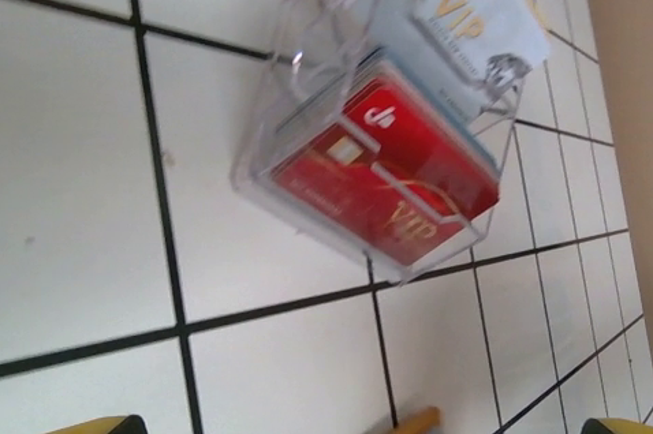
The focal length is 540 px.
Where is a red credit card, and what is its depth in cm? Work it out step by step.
Location: (335, 175)
Edge pixels: (345, 226), (445, 122)
Size in pixels = √((445 − 345)² + (226 − 122)²) = 144 px
True size ≈ 5.8 cm
Distance = focal length × true size ÷ size in pixels = 540 × 5.8 ÷ 144 = 21.8 cm
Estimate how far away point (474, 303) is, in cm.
32.1
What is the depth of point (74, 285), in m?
0.148
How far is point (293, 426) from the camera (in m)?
0.201
